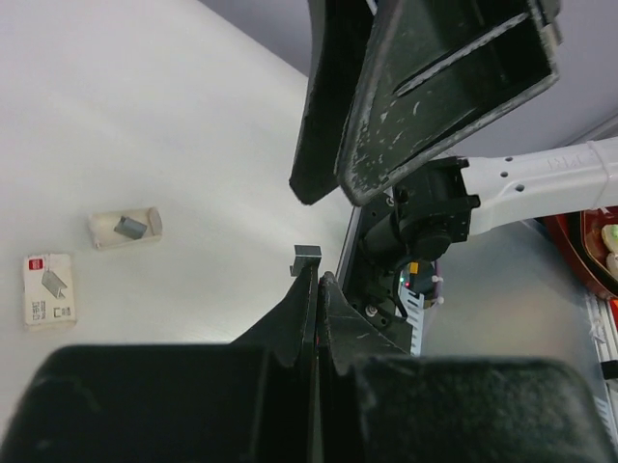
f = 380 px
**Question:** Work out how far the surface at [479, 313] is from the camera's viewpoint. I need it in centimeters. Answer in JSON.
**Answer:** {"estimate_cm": 53.5}

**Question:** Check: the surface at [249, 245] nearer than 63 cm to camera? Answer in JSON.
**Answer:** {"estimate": true}

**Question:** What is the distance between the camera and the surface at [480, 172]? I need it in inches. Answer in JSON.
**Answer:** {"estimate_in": 14.2}

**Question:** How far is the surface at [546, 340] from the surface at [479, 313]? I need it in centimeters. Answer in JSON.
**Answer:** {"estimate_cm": 15.0}

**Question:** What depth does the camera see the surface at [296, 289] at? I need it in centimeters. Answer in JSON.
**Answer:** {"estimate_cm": 11.9}

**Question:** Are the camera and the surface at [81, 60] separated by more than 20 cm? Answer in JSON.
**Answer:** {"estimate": true}

